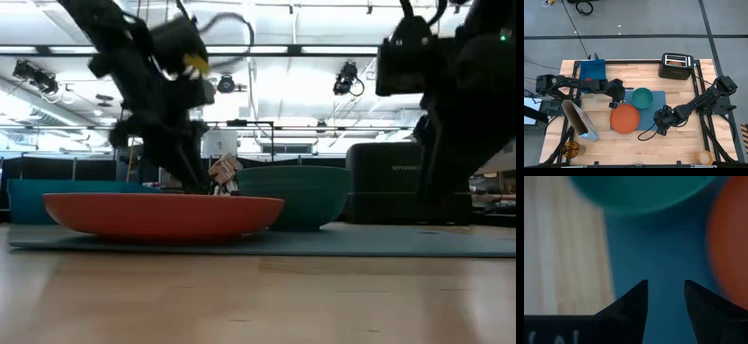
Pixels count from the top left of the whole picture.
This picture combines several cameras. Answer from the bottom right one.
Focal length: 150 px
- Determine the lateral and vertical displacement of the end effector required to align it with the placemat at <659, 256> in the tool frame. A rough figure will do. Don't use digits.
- Six millimetres left / three millimetres up
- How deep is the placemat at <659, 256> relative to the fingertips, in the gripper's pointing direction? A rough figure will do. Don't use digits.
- Sixty-six millimetres
